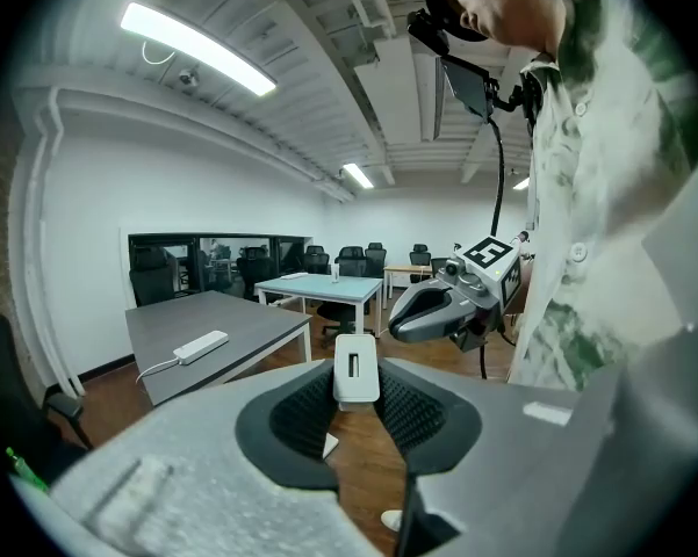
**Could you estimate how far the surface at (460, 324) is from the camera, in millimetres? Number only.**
181

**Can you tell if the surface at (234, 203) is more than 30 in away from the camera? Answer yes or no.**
Yes.

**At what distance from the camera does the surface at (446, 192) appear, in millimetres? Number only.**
3195

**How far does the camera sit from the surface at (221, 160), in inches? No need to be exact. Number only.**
67

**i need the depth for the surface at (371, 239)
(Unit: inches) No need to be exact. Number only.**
156

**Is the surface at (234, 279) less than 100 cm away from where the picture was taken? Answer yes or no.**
No.

